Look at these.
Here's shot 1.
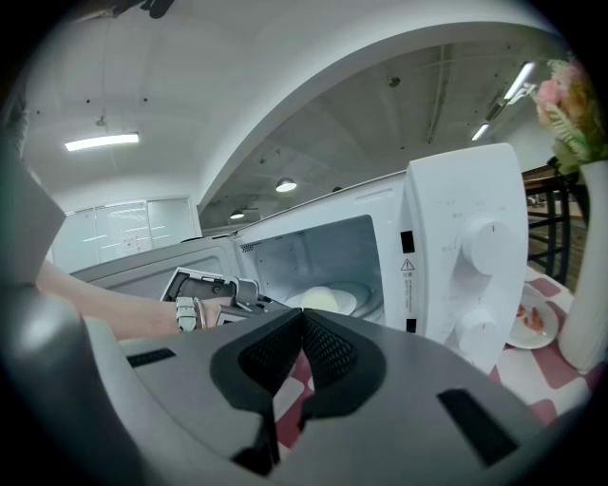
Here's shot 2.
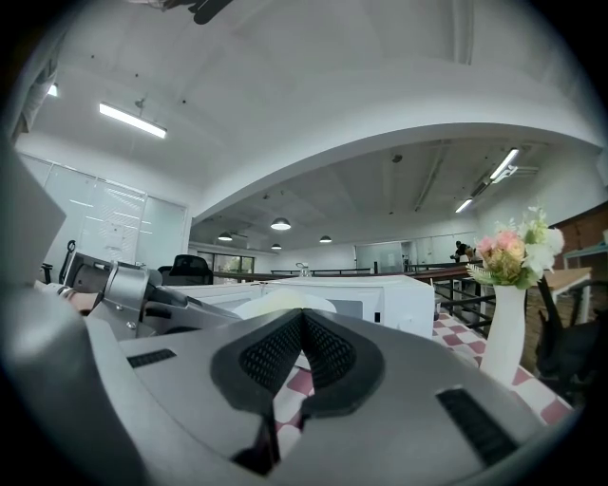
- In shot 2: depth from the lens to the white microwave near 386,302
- around 245 mm
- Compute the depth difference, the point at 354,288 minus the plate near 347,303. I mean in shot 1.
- around 67 mm
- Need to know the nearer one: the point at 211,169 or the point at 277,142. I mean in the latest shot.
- the point at 277,142
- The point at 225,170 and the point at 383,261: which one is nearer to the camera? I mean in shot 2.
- the point at 225,170
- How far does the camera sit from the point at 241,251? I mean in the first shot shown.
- around 317 mm
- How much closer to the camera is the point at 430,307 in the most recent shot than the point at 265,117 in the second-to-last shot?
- 912 mm
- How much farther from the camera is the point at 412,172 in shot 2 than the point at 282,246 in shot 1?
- 2597 mm
